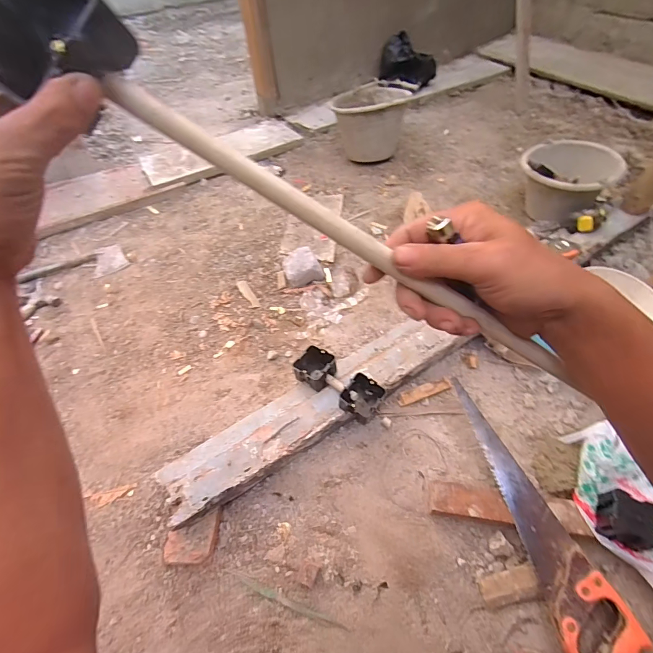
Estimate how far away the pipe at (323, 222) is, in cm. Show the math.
Opposite edges: (102, 78), (567, 379)
Physical size ≈ 38.9 cm
Apparent size = sqrt((567 - 102)^2 + (379 - 78)^2) = 554 px
Focal length ≈ 370 px
Depth = focal length * physical size / apparent size = 370 * 38.9 / 554 = 26.0 cm
